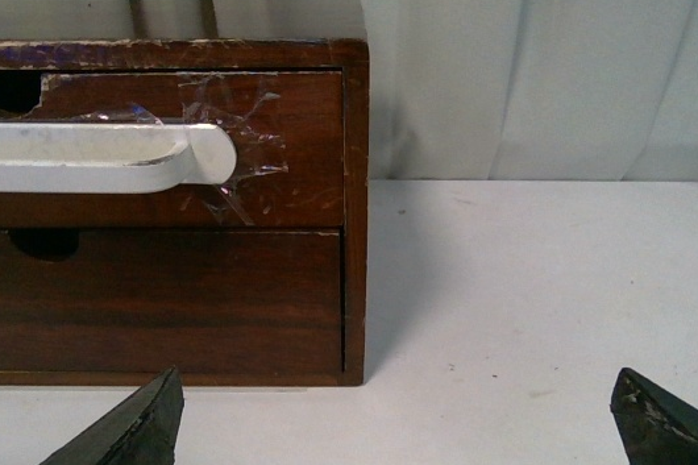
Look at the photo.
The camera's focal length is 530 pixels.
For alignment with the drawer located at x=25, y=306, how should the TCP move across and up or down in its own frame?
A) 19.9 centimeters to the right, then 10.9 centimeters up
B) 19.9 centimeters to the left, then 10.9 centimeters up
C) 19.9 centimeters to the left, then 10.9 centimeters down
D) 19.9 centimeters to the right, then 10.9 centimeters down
C
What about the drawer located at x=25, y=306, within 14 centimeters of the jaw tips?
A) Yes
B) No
B
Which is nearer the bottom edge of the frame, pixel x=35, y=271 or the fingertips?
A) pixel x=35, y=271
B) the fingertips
B
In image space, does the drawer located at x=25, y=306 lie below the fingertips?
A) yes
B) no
B
